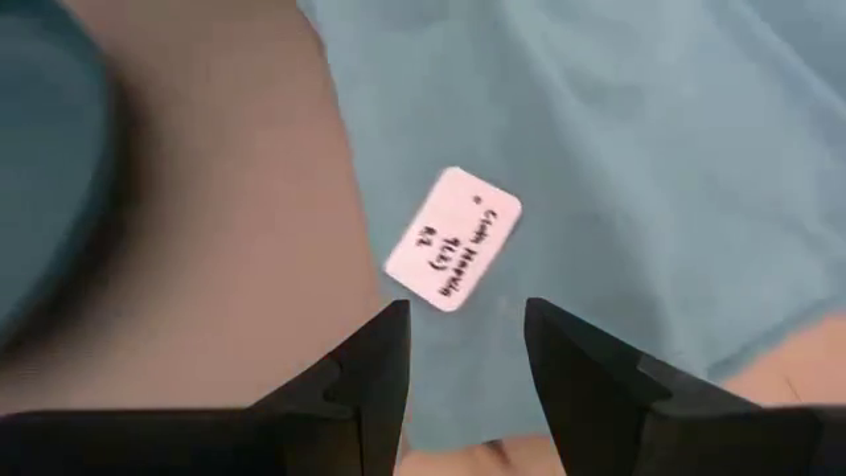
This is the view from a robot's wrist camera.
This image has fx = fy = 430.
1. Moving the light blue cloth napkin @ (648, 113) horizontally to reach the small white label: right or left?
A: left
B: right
A
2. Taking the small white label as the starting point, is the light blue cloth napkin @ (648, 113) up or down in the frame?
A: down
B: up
B
